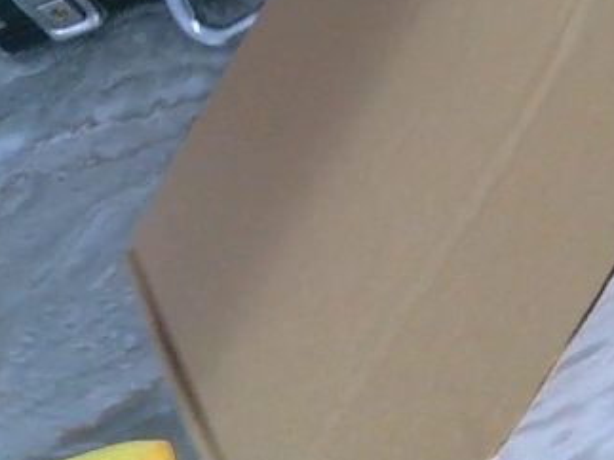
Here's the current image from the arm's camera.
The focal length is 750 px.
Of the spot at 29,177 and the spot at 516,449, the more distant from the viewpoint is the spot at 29,177.
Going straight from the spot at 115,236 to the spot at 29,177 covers 0.055 meters.
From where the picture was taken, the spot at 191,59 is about 0.323 meters away.
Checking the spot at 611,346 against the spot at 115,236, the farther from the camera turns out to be the spot at 115,236.
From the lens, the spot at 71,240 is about 0.310 meters away.
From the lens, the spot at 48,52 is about 0.353 meters away.
